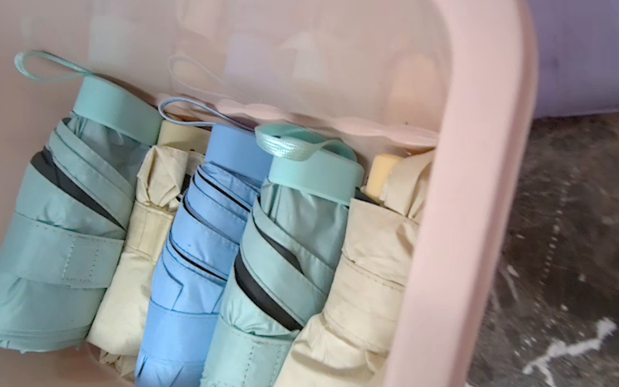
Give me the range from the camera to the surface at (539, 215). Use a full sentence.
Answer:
The surface at (539, 215) sits 18 cm from the camera.
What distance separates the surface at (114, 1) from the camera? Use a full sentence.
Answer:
In camera coordinates, the surface at (114, 1) has a depth of 13 cm.
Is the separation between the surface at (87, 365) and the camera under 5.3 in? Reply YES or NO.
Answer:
NO.
